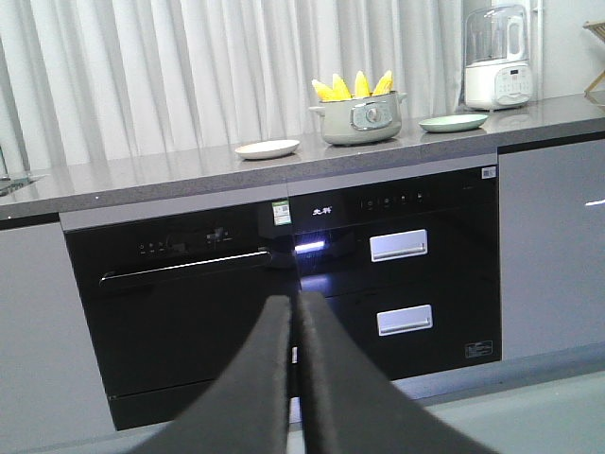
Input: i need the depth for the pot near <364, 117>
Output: 4.3 feet.
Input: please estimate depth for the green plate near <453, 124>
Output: 4.5 feet.
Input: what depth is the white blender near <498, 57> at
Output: 5.8 feet.
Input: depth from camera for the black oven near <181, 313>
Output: 4.3 feet.
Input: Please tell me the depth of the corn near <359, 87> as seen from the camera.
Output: 4.9 feet.
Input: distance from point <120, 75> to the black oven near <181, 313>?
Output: 3.2 feet.
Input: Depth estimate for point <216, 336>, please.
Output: 4.4 feet.
